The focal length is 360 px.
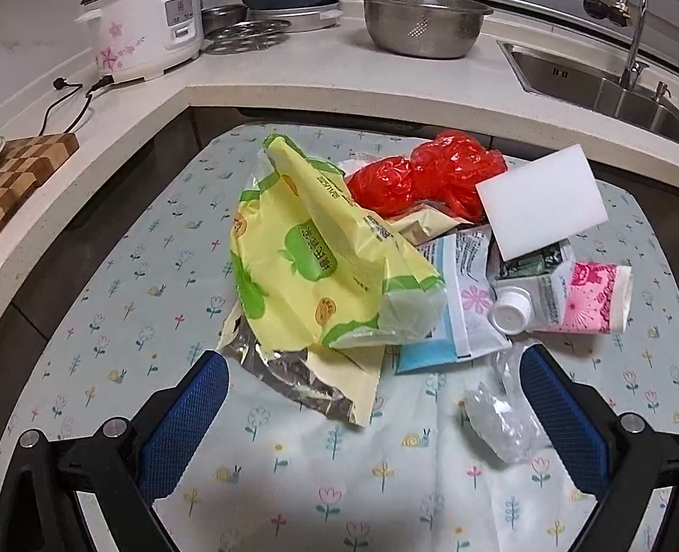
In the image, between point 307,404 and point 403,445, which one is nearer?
point 403,445

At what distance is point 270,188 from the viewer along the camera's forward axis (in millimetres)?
268

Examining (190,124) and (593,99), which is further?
(593,99)

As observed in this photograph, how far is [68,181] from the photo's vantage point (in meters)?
0.335

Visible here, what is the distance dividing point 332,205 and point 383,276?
5.6 centimetres

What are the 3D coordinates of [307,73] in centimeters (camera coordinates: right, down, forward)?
(-5.7, -31.7, 49.9)

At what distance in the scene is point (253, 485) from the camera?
0.213 m

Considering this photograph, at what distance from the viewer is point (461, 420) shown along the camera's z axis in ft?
0.774

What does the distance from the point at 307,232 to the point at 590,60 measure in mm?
1017

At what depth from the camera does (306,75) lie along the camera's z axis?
491 mm

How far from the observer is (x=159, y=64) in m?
0.519

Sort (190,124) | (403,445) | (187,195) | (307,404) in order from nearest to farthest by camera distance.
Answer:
(403,445)
(307,404)
(187,195)
(190,124)

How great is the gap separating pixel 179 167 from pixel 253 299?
1.433 ft

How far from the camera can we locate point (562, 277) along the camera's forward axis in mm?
218

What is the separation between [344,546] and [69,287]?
42.7 cm

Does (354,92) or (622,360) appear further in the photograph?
(354,92)

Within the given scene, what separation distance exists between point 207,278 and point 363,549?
27.0cm

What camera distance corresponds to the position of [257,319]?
0.225m

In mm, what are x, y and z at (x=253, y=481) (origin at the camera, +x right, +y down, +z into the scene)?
(-62, 143, 215)

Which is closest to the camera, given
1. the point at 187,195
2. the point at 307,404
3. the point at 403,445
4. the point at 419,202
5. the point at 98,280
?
the point at 403,445

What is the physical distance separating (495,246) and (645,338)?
7.68 inches

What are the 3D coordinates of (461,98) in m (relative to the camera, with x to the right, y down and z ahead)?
(0.169, -0.249, 0.438)

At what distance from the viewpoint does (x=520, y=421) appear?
7.53 inches
